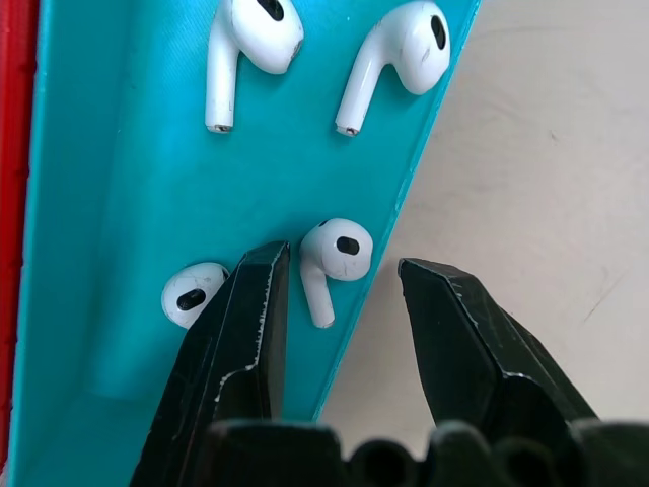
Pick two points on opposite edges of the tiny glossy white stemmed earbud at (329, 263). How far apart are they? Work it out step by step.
True size ≈ 2.4 cm
Edge pixels: (306, 298), (356, 224)
Apparent size = sqrt((356 - 306)^2 + (298 - 224)^2) = 89 px
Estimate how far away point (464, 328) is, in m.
0.070
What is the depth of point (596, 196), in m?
0.113
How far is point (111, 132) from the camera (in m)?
0.087
